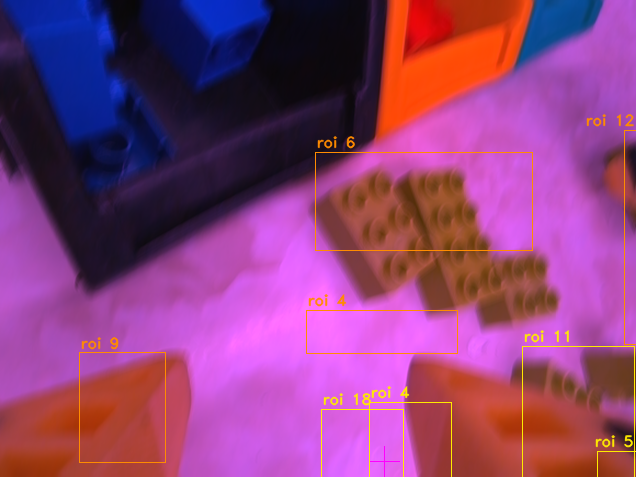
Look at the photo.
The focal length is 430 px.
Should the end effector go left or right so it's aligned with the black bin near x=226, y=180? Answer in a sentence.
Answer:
Aligning the TCP with the black bin near x=226, y=180 requires a shift to the left.
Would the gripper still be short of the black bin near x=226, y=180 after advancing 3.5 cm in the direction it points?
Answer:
yes
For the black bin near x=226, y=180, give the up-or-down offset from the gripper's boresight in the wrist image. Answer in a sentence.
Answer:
Measured in the wrist cam image, the black bin near x=226, y=180's vertical distance from the end effector's aim line is 2.3 cm up.
